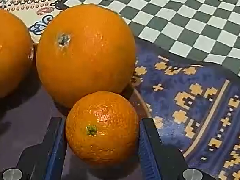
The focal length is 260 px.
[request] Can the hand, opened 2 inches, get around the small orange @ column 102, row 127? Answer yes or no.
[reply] yes
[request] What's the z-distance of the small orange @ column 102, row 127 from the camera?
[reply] 4.2 inches
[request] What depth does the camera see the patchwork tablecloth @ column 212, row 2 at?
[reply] 9.0 inches
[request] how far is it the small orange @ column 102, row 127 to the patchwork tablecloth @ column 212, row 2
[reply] 7.2 inches
